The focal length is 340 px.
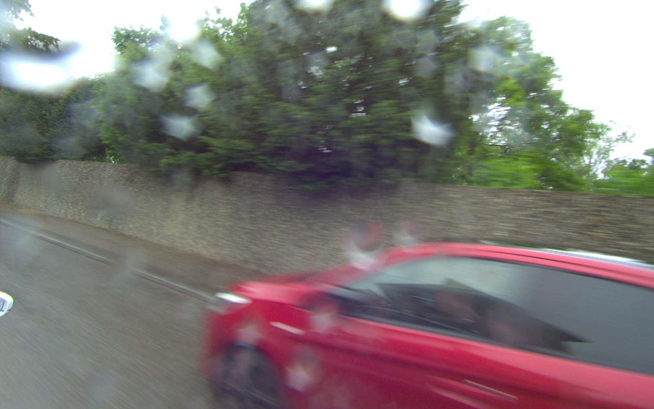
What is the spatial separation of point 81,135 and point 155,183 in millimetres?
6795

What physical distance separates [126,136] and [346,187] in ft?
20.1

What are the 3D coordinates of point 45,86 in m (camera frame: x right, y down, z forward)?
(-11.74, -5.09, 13.97)

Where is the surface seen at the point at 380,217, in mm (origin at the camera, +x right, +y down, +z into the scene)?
(979, 69, 6286)

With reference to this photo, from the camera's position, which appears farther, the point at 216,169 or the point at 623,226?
the point at 216,169

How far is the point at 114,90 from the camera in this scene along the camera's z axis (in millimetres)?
8217

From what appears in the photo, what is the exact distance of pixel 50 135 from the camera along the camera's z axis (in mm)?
13478

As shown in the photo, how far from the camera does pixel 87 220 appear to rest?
11918mm

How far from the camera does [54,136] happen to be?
1355 cm

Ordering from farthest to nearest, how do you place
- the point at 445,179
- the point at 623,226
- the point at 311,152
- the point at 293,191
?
the point at 293,191 > the point at 311,152 > the point at 445,179 > the point at 623,226

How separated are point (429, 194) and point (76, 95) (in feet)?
49.9

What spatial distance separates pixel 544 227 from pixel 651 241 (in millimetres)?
1170

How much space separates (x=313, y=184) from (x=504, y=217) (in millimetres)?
3358

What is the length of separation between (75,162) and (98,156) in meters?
0.96

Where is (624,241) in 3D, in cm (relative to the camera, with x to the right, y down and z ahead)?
(392, 35, 445)

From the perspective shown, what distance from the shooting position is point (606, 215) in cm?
460

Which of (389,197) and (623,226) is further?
(389,197)

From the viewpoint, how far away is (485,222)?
5.34 metres

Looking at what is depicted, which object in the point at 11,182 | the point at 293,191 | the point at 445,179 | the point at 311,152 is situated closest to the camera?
the point at 445,179

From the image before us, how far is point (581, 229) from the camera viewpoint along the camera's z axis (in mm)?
4724

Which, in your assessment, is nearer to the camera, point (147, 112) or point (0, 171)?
point (147, 112)

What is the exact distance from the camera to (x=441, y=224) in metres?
5.69

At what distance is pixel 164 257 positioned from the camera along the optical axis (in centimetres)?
769
